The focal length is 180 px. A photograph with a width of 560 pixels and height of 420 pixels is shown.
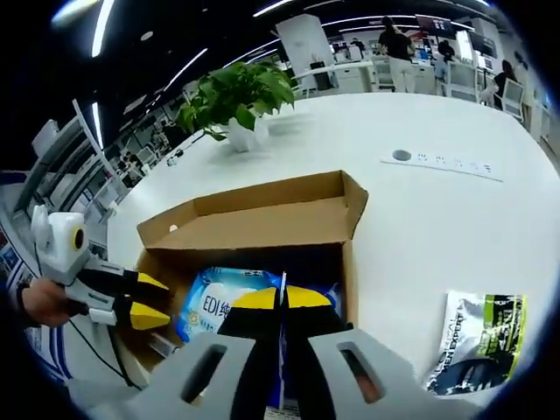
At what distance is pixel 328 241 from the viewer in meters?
0.136

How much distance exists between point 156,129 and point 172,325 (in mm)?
6398

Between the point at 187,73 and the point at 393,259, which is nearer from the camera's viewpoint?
the point at 393,259

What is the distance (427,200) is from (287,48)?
5773 millimetres

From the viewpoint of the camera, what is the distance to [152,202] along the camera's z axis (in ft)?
2.091

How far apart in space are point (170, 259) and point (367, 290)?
0.268 metres

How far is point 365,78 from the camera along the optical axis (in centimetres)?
218.4

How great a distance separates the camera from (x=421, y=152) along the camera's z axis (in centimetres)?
28.7

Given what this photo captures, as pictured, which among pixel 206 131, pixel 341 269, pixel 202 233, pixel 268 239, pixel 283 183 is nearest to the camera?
pixel 341 269

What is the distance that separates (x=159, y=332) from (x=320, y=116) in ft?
2.391

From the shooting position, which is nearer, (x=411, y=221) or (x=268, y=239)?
(x=268, y=239)

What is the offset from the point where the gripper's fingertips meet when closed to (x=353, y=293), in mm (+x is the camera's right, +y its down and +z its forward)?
(35, 0, -26)

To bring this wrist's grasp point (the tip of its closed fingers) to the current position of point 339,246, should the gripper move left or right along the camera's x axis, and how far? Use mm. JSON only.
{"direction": "right", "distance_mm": 34}

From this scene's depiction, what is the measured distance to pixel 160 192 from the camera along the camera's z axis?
0.672 m

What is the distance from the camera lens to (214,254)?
18.6cm

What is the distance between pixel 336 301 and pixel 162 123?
657.6 centimetres

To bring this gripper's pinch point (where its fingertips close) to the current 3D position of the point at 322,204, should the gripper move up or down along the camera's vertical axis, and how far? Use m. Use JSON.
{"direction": "up", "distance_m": 0.059}

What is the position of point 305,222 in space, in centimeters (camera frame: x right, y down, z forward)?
(2.6, 1.7, 19.2)

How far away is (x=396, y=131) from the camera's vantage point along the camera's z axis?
0.369 m

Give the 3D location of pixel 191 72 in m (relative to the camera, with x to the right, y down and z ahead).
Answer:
(-2.858, -4.299, 4.188)

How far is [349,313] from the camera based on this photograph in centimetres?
9.2

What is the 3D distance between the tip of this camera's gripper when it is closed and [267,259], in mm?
44

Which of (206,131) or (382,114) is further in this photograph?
(206,131)

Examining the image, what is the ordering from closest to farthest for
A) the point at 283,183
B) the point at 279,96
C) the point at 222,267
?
the point at 222,267
the point at 283,183
the point at 279,96

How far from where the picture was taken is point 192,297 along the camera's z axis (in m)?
0.198

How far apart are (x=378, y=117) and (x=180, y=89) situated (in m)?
6.479

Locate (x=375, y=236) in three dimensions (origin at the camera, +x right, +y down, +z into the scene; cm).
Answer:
(12.4, 3.9, 21.6)
